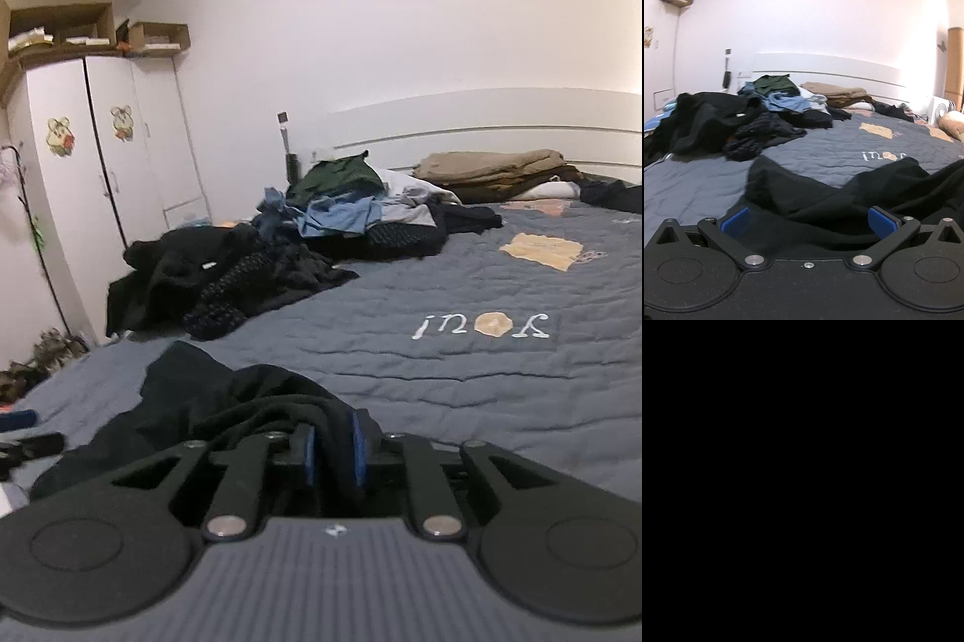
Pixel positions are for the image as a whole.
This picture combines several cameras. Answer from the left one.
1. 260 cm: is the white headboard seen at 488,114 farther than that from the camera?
Nope
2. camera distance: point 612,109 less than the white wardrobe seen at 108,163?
Yep
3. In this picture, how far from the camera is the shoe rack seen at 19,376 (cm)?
Approx. 160.1 cm
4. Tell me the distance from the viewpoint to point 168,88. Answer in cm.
Approx. 211.3 cm
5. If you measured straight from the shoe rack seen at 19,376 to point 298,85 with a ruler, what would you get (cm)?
Approx. 235.0 cm
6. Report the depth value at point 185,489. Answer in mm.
Approx. 69 mm
